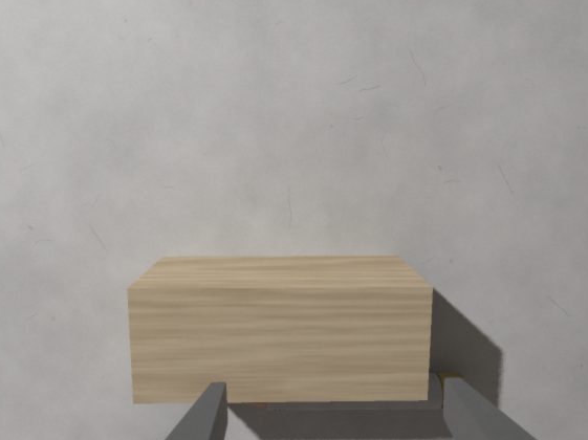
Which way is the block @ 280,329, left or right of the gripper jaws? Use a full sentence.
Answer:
To line up with the block @ 280,329, the gripper must shift left.
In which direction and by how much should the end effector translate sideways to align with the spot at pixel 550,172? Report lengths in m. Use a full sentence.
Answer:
The lateral shift required before the jaws line up with the spot at pixel 550,172 is 0.129 m to the right.
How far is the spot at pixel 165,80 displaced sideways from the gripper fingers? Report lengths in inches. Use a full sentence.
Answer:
Compared with the fingertips, the spot at pixel 165,80 sits off to the side by 3.1 in to the left.
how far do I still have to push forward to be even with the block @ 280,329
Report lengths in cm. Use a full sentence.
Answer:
The gripper's remaining advance to be level with the block @ 280,329 is 6.6 cm.
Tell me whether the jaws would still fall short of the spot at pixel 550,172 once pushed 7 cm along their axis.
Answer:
Yep.
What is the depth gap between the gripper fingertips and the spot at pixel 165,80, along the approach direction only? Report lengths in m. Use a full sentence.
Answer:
The approach depth from the fingertips to the spot at pixel 165,80 is about 0.121 m.
